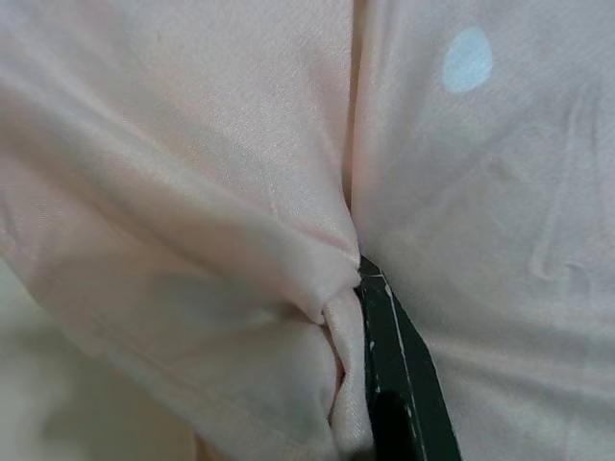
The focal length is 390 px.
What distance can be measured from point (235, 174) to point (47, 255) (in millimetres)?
55

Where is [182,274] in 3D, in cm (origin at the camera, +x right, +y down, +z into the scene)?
(-2.9, 1.0, 9.0)

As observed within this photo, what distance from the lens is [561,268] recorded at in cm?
8.3

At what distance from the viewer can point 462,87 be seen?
8.4 centimetres

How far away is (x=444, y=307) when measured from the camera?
0.09m

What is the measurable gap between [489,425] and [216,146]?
85 millimetres

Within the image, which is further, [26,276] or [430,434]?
[26,276]

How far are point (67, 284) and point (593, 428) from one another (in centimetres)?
12.4

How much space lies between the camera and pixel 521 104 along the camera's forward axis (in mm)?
81

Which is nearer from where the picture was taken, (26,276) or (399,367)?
(399,367)

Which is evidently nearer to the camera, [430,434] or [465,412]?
[430,434]

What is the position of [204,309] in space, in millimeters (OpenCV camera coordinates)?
(-23, 18, 86)

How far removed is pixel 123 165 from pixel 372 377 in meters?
0.07

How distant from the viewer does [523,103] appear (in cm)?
8.1

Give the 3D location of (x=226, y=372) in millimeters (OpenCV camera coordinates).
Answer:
(-17, 28, 77)

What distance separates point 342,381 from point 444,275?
0.116 feet

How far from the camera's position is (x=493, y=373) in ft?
0.28

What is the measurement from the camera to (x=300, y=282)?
0.08m

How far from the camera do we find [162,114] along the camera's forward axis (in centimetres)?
8.6

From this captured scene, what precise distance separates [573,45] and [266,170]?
67mm

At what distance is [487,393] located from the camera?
86 mm
